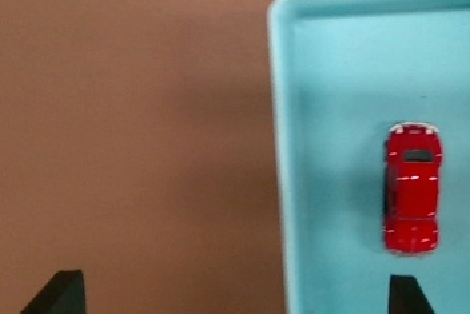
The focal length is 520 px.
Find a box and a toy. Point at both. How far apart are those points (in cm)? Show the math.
Box: at (282, 178), depth ≈ 35.0 cm
Toy: at (411, 187), depth ≈ 40.3 cm
Offset in the image plane ≈ 10.3 cm
Depth offset = 40.3 - 35.0 = 5.3 cm
Total distance = √(offset in the image plane² + depth offset²) = √(10.3² + 5.3²) = 11.6 cm
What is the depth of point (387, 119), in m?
0.438
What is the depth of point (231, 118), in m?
0.448
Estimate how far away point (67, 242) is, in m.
0.476
